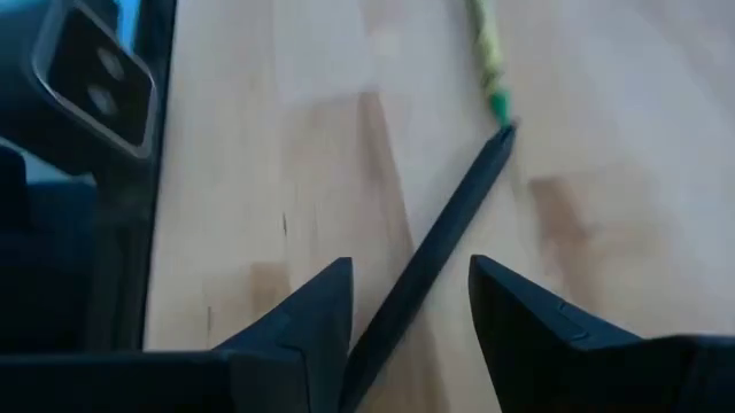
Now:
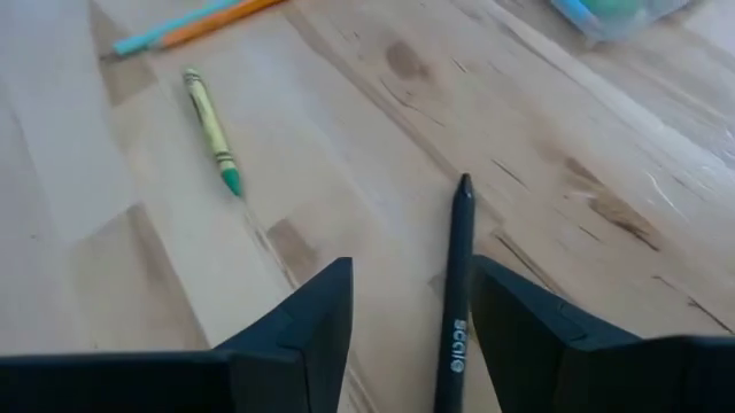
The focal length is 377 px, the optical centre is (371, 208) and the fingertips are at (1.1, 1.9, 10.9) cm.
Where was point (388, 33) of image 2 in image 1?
out of view
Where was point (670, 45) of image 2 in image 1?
out of view
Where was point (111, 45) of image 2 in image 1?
out of view
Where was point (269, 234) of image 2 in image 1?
[531, 185]
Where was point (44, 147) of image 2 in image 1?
out of view
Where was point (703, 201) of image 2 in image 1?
out of view
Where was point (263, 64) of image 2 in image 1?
out of view
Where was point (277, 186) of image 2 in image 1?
[555, 135]
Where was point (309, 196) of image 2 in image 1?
[596, 163]
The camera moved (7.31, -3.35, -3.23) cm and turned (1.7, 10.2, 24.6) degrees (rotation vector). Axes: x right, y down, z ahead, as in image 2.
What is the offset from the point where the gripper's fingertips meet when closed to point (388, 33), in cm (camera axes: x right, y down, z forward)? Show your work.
In image 1: out of view, so can't triangulate
Depth ≈ 21.5 cm
Right of the camera = (x - centre x) * depth / focal length = (388 - 371) * 21.5 / 377 = 1.0 cm
Down from the camera = (y - centre y) * depth / focal length = (33 - 208) * 21.5 / 377 = -10.0 cm
Offset = (right, down, depth) - fingertips = (1.0, -10.0, 21.5) - (1.1, 1.9, 10.9) = (-0.1, -11.9, 10.6) cm
Between the fingers? no
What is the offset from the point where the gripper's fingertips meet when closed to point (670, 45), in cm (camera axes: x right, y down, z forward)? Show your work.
In image 1: out of view, so can't triangulate
Depth ≈ 18.7 cm
Right of the camera ≈ 15.0 cm
Down from the camera ≈ -8.2 cm
Offset = (right, down, depth) - fingertips = (15.0, -8.2, 18.7) - (1.1, 1.9, 10.9) = (13.9, -10.1, 7.8) cm
Between the fingers? no
